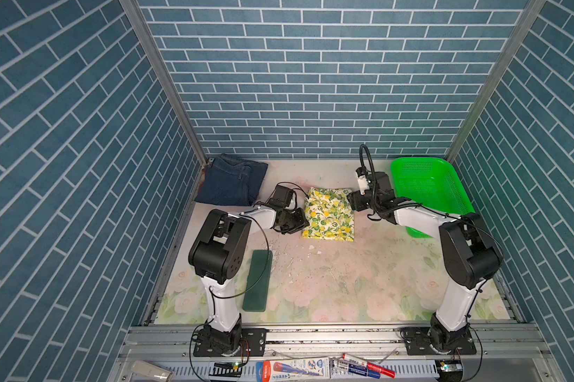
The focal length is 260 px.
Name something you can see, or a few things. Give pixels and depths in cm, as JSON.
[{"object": "red plaid skirt", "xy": [204, 171], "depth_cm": 112.3}, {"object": "dark green rectangular board", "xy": [256, 298], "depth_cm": 81.1}, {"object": "dark blue denim skirt", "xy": [229, 179], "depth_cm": 107.6}]
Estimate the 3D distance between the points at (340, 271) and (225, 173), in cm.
61.4
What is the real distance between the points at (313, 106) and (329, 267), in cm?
63.2
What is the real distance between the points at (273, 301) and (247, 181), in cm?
47.5
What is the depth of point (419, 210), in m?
0.64
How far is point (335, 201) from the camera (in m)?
0.98
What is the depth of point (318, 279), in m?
0.88
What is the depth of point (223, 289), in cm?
55.5
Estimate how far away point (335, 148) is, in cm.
122.7
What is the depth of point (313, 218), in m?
1.00
